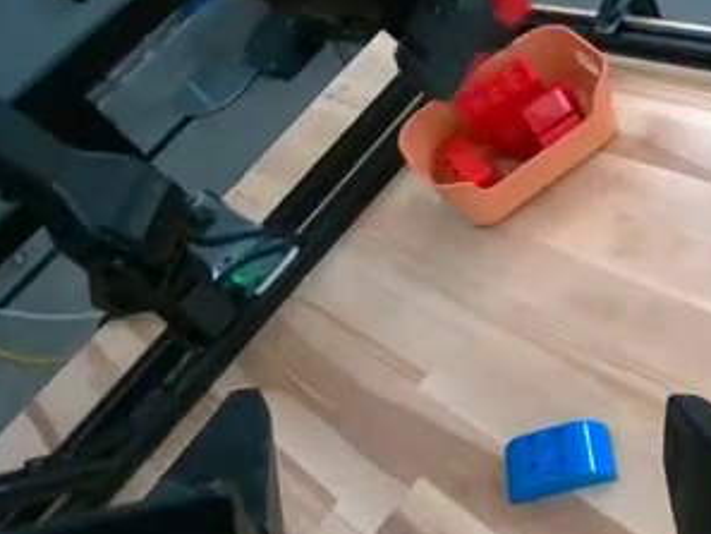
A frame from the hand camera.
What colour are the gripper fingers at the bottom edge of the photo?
The gripper fingers are black.
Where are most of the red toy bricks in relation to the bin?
Inside the bin
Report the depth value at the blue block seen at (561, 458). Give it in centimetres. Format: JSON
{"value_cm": 41.0}
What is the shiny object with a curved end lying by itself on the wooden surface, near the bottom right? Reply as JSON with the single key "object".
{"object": "toy block"}
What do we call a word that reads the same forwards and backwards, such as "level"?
A word that reads the same in both directions is called a palindrome.
